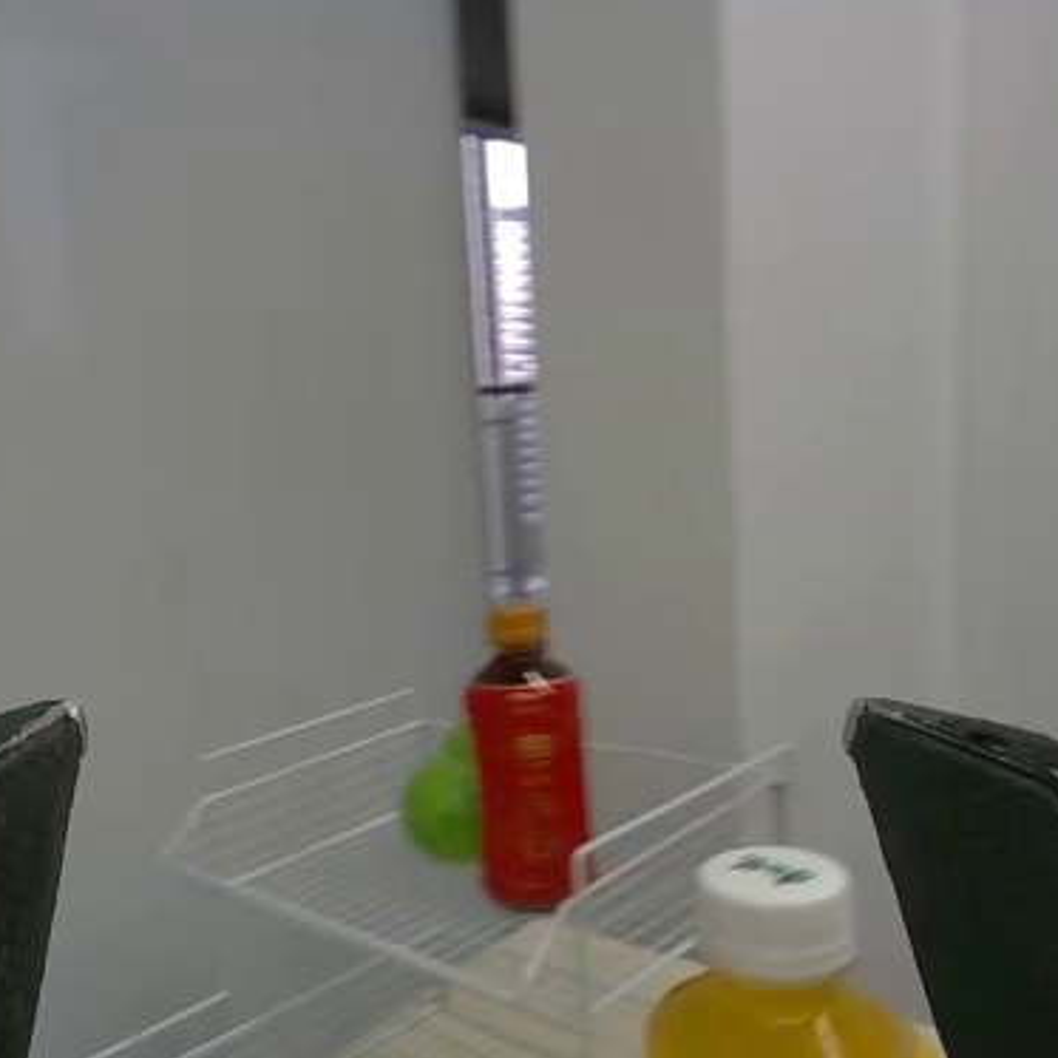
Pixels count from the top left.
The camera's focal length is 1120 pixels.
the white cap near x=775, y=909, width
Around 29 millimeters
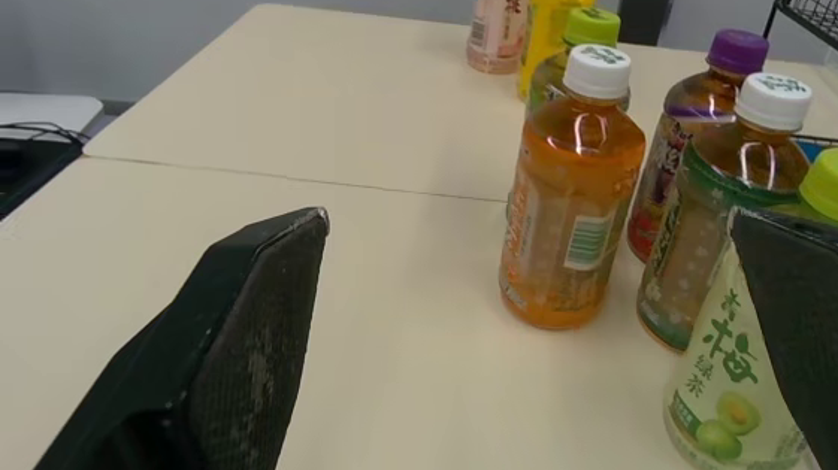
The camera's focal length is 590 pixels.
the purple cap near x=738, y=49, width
Around 29 millimeters
